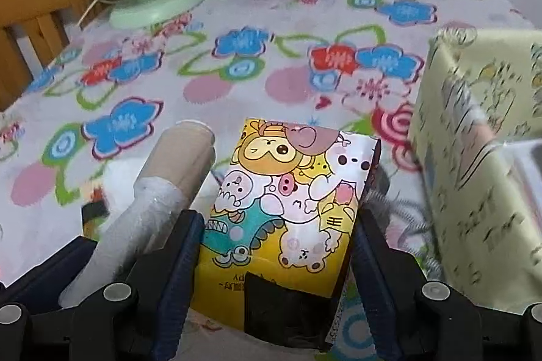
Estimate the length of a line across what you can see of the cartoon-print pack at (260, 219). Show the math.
True span ~ 4.4 cm
Edges: (213, 205), (347, 245)
Span in pixels = sqrt((347 - 213)**2 + (245 - 205)**2) = 140 px
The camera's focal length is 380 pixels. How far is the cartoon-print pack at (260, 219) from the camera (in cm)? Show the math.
Distance from the camera = focal length * true span / span in pixels = 380 * 4.4 / 140 = 11.9 cm
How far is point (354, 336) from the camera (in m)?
0.171
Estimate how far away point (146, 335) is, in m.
0.068
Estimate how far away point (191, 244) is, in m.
0.104
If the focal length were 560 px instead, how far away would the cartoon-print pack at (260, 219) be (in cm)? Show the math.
Distance from the camera = focal length * true span / span in pixels = 560 * 4.4 / 140 = 17.6 cm
